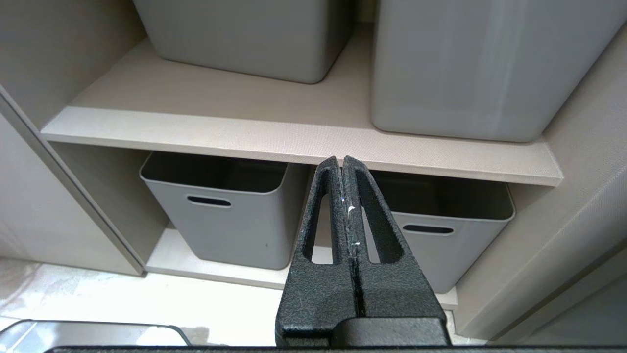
Need the camera-distance difference: the spot at pixel [39, 297] minus the spot at pixel [71, 55]. Give it in mm. Return JSON.
=> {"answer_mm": 218}
Can you tell how far the spot at pixel [48, 337] is from the camera, in mm? Return JSON.
=> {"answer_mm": 472}
Compute the depth difference, the spot at pixel [127, 239] minus the spot at pixel [19, 22]. Give it in mm. Return JSON.
=> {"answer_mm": 242}
The spot at pixel [63, 202] to the spot at pixel [19, 22], how far, in mm? Return JSON.
=> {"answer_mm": 274}
In this image, which is closer: the spot at pixel [15, 294] or the spot at pixel [63, 202]? Return JSON.
=> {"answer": "spot at pixel [63, 202]"}
